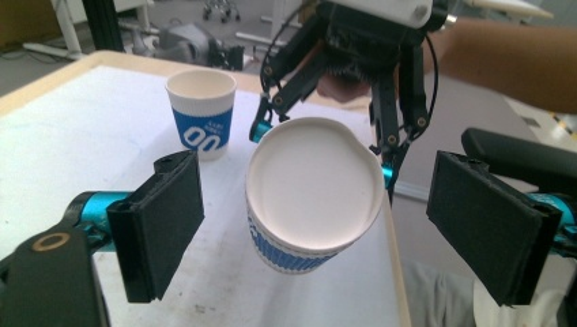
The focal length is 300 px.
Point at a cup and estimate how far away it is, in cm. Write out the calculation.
Location: (200, 89)
Edges: (201, 70), (201, 160)
Apparent span = 160 - 70 = 90 px
True span ≈ 11.1 cm
Distance = focal length * true span / apparent span = 300 * 11.1 / 90 = 37.0 cm
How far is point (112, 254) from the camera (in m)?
0.258
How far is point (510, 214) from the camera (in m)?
0.070
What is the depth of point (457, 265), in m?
1.044
